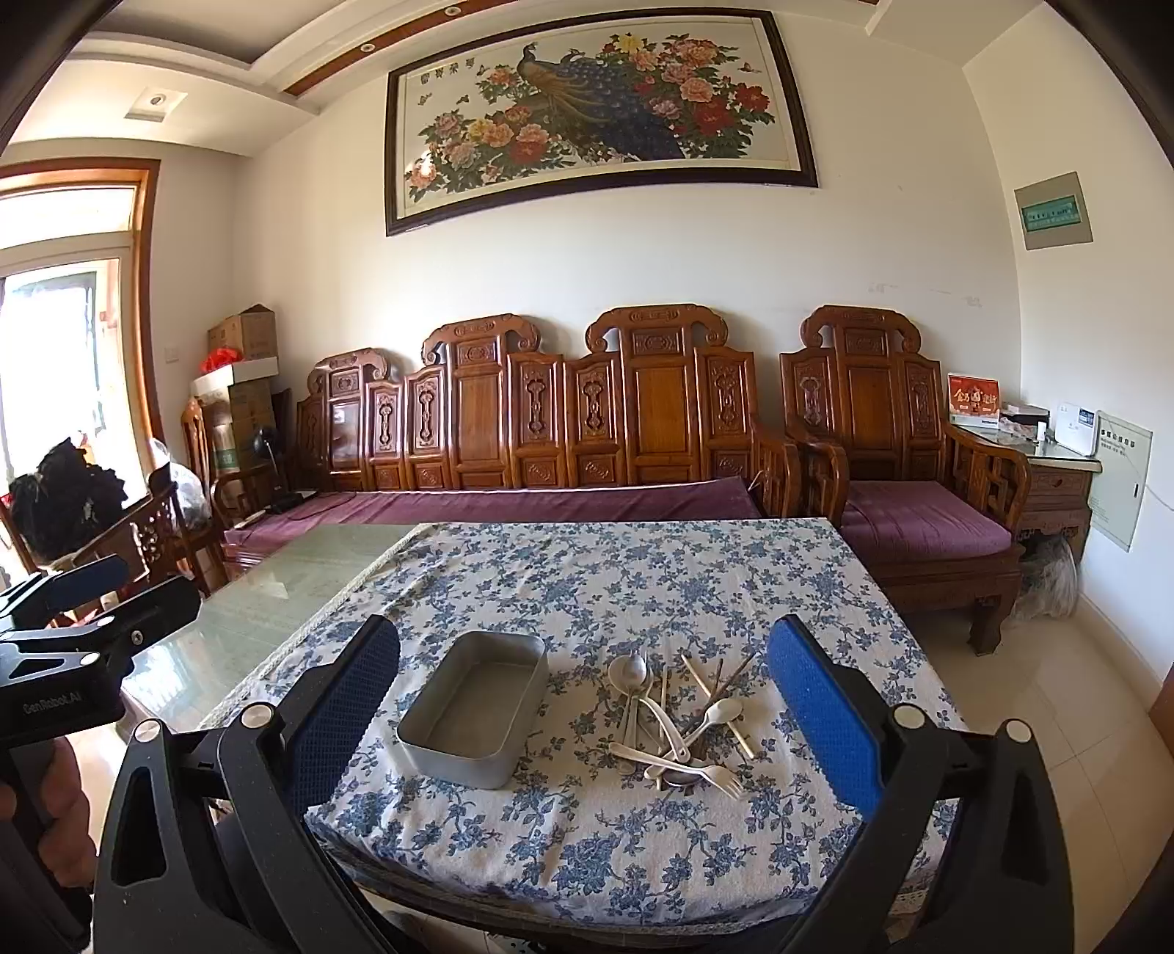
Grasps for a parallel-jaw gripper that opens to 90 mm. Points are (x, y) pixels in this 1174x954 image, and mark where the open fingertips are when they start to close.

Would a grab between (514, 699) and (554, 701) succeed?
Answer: Yes

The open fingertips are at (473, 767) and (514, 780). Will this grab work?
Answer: No

